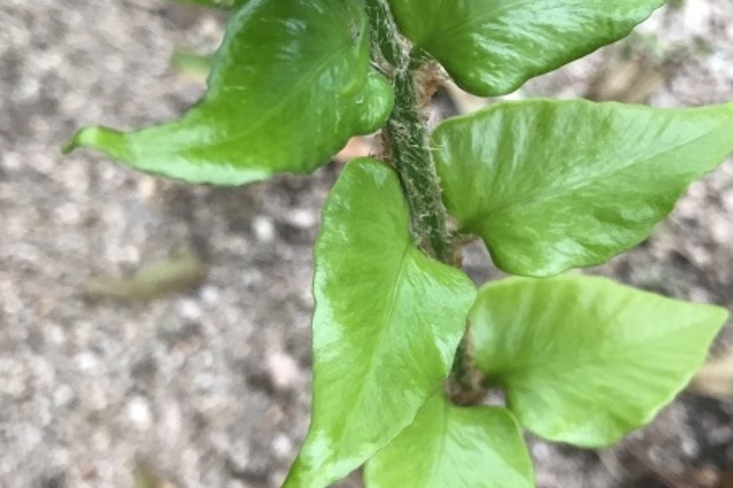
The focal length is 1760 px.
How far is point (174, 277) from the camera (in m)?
0.541
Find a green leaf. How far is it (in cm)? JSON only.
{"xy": [371, 330], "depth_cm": 30.2}
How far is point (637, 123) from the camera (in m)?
0.330
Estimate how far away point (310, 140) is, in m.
0.286
